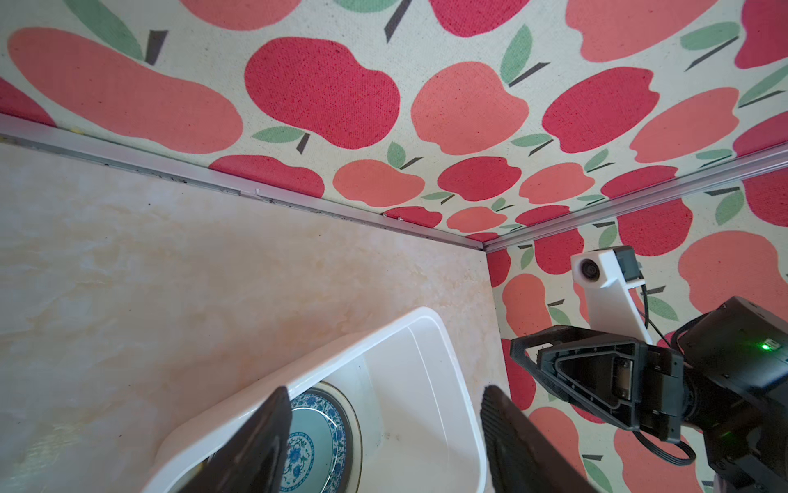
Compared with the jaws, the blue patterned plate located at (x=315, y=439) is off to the left.
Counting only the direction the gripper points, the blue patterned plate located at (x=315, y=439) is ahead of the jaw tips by 143mm.
